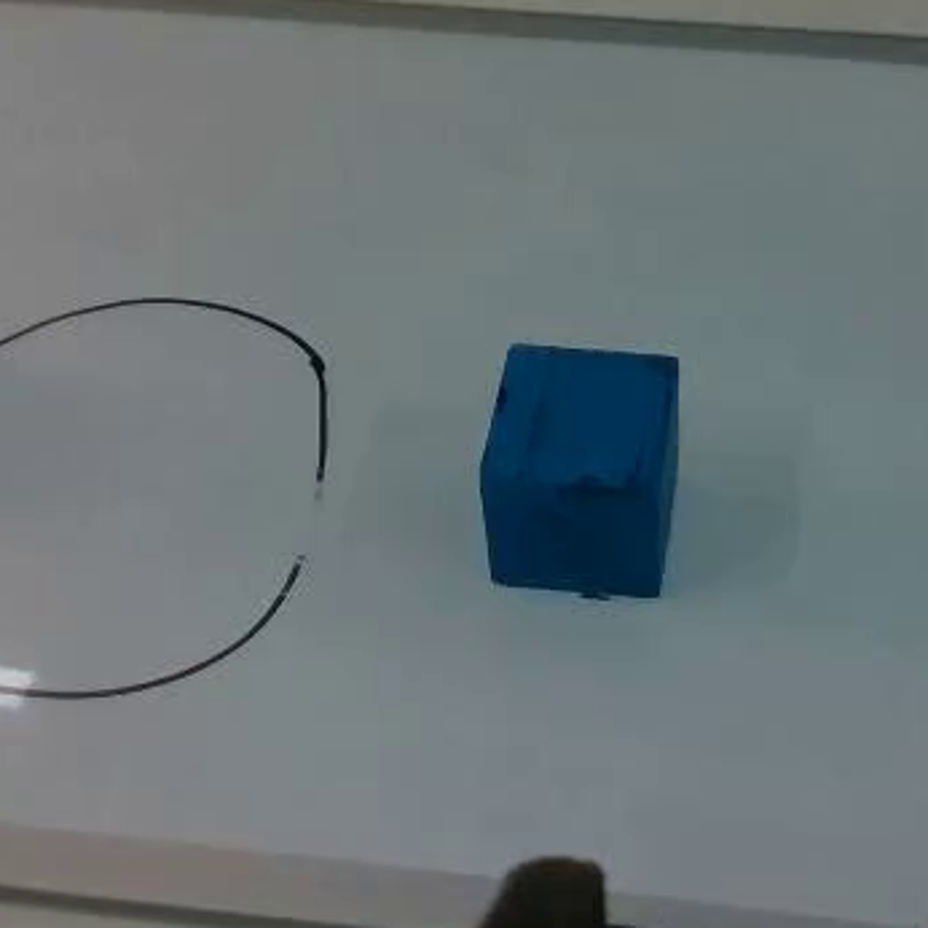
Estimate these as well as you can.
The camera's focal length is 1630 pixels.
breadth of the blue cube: 5.1 cm
